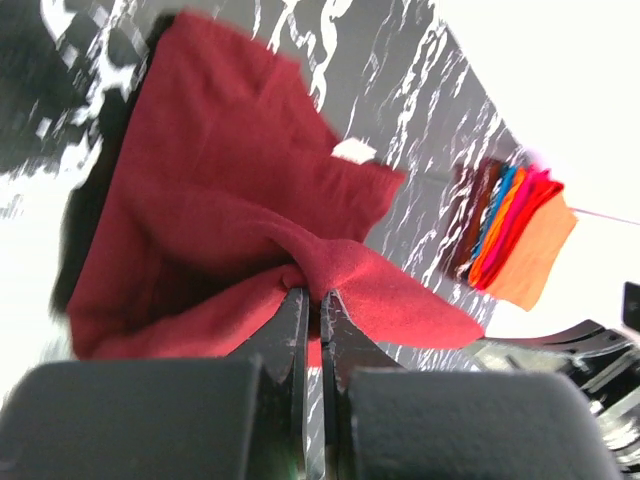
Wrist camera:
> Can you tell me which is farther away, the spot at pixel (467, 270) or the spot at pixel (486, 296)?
The spot at pixel (486, 296)
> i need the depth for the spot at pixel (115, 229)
22.7 cm
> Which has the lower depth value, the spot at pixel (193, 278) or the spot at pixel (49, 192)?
The spot at pixel (49, 192)
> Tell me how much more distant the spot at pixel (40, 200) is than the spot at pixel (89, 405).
17.3 cm
